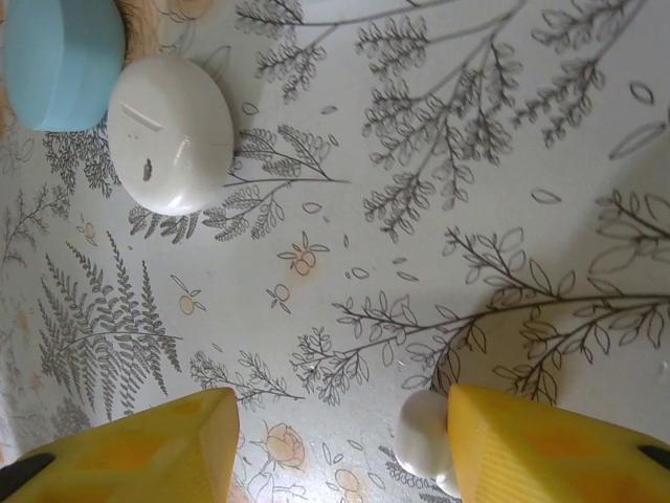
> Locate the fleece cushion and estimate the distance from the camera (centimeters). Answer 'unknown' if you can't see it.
unknown
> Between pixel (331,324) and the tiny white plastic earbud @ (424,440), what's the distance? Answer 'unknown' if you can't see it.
Around 4.1 cm
